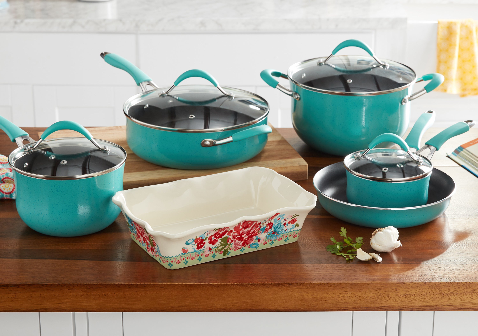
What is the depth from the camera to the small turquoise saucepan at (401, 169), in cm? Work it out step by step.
Opposite edges: (348, 201), (474, 122)
Real size across the line of sight ≈ 25.0 cm
Size in the image = sqrt((474 - 348)^2 + (201 - 122)^2) = 149 px
Focal length ≈ 1360 px
Depth = focal length * real size / size in the image = 1360 * 25.0 / 149 = 228.2 cm
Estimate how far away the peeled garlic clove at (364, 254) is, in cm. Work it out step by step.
Opposite edges: (357, 249), (370, 259)
Real size across the line of sight ≈ 2.7 cm
Size in the image = sqrt((370 - 357)^2 + (259 - 249)^2) = 16 px
Depth = focal length * real size / size in the image = 1360 * 2.7 / 16 = 229.5 cm
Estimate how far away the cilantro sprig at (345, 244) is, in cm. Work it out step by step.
Opposite edges: (331, 237), (356, 251)
Real size across the line of sight ≈ 4.7 cm
Size in the image = sqrt((356 - 331)^2 + (251 - 237)^2) = 29 px
Depth = focal length * real size / size in the image = 1360 * 4.7 / 29 = 220.4 cm
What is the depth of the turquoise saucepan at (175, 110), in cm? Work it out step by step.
Opposite edges: (101, 54), (264, 145)
Real size across the line of sight ≈ 34.0 cm
Size in the image = sqrt((264 - 101)^2 + (145 - 54)^2) = 187 px
Depth = focal length * real size / size in the image = 1360 * 34.0 / 187 = 247.3 cm
